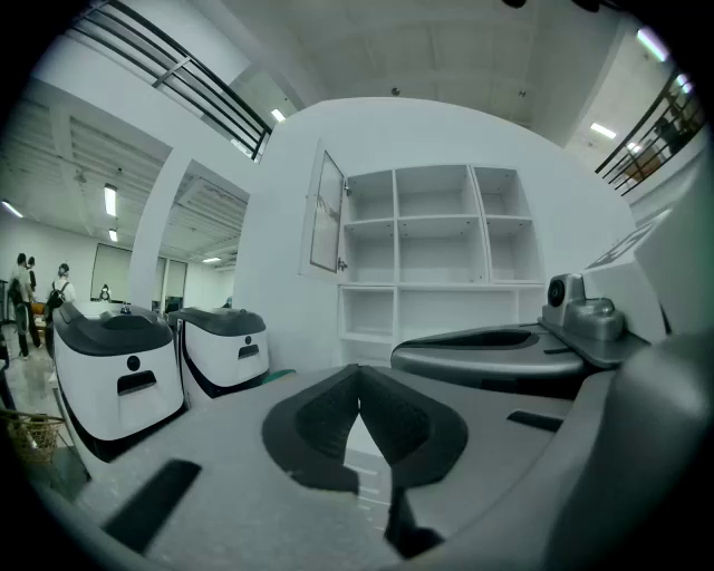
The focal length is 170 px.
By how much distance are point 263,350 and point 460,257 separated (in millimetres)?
1383

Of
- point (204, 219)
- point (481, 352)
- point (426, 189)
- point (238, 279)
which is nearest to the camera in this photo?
point (481, 352)

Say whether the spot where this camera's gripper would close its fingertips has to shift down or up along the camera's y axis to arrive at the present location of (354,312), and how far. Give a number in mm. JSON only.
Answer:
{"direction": "down", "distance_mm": 121}

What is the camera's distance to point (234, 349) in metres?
0.789

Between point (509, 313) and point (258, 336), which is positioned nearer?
point (509, 313)

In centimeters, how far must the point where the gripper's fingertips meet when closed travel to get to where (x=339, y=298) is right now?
72.2

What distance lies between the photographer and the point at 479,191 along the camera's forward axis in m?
0.655

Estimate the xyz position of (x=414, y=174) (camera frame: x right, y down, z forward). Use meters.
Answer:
(0.322, -0.614, 0.827)

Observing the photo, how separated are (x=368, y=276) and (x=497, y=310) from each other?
29.88 inches

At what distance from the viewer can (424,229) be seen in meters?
0.840

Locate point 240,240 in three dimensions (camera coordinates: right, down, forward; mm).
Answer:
(-1269, -466, 1588)

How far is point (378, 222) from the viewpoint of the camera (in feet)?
2.658

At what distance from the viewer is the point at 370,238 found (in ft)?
3.318

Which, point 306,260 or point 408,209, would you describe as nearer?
point 306,260

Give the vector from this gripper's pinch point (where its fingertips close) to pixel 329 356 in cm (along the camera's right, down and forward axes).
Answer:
(-19.3, 43.9, 95.8)

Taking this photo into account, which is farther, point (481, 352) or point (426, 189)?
point (426, 189)

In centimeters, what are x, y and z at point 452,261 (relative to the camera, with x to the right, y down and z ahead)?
(54.0, -12.3, 88.1)

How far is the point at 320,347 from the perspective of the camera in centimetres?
109.7

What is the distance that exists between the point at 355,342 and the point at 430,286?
533 mm

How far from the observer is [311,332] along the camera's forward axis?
113.3 cm

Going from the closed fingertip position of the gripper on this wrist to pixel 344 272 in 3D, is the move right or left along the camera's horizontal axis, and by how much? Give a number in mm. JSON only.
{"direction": "left", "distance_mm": 76}

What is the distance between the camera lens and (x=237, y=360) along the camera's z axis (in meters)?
0.791

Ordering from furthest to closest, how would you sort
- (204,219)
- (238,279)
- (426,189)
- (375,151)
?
1. (204,219)
2. (238,279)
3. (375,151)
4. (426,189)

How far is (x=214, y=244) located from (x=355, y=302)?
4596mm

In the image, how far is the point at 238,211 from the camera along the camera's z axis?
2.320 metres

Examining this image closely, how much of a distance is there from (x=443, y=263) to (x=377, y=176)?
24.83 inches

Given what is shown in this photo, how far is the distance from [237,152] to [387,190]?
71.61 inches
